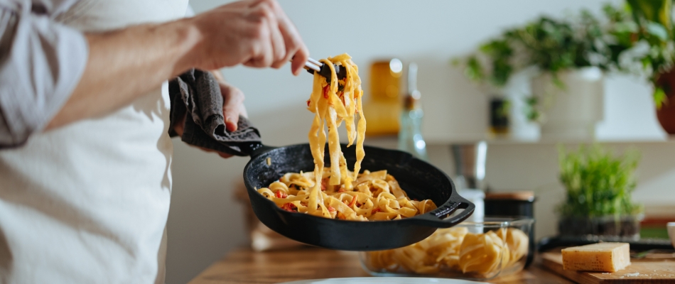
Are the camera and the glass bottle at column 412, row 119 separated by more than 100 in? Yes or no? no
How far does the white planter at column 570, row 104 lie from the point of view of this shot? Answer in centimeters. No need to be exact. Its depth is about 148 cm.
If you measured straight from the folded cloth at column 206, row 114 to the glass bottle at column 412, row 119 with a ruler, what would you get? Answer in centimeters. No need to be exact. Approximately 63 cm.
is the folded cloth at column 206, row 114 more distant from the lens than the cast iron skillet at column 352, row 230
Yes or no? yes
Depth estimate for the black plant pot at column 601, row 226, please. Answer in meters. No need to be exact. The black plant pot at column 601, row 226 sits about 1.31 m away.
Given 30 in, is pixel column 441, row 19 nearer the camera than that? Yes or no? no
